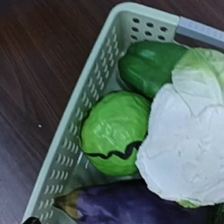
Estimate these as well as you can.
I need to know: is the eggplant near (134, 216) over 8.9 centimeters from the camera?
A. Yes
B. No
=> A.
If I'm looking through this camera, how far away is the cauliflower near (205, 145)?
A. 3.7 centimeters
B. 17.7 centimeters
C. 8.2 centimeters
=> B.
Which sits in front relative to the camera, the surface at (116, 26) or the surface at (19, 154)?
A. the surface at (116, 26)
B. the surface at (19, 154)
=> A.
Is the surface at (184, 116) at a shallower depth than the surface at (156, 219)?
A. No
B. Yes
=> B.
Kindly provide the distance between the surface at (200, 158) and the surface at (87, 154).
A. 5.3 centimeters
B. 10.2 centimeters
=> B.
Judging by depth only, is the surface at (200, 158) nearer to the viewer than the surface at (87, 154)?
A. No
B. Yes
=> B.
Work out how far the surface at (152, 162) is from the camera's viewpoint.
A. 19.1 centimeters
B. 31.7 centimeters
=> A.
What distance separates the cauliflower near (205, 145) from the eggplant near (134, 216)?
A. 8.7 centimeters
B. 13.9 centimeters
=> A.
